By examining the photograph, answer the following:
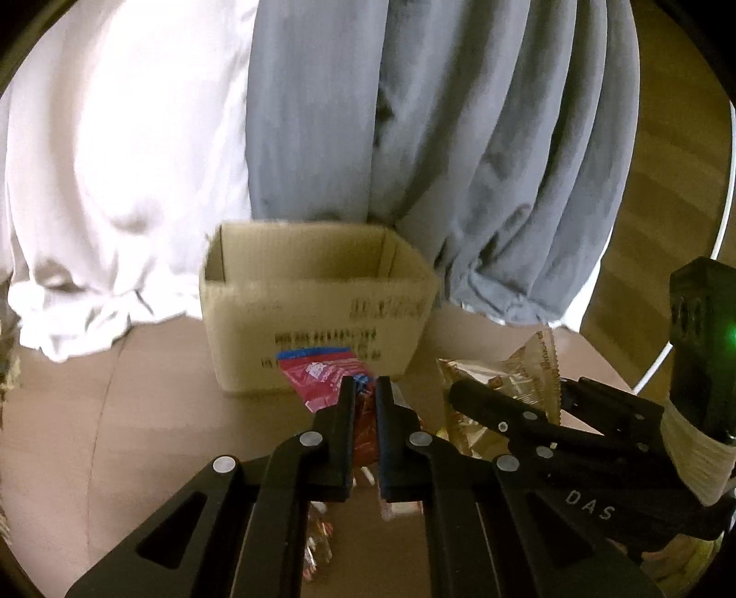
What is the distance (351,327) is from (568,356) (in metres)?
0.49

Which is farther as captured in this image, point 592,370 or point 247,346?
point 592,370

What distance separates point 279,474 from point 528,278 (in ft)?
1.85

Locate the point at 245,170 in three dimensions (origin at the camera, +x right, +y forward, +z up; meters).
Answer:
(-0.148, 0.297, 0.177)

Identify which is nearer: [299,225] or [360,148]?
[360,148]

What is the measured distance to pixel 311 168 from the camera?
312mm

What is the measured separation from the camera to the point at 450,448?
7.4cm

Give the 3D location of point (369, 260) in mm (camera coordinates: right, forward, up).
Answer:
(7, 399, 74)

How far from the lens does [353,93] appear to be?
242 millimetres

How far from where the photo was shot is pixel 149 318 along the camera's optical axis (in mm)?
339

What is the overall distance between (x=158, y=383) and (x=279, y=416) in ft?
0.53

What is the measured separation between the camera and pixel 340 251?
375 millimetres

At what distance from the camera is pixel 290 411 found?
0.950ft

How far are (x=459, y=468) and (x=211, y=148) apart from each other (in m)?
0.34

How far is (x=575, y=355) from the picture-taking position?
48.3 centimetres

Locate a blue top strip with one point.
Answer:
[314,353]

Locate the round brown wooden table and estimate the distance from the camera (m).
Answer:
[138, 396], 0.246 m

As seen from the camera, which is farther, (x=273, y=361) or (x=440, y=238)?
(x=440, y=238)

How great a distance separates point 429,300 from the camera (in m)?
0.28
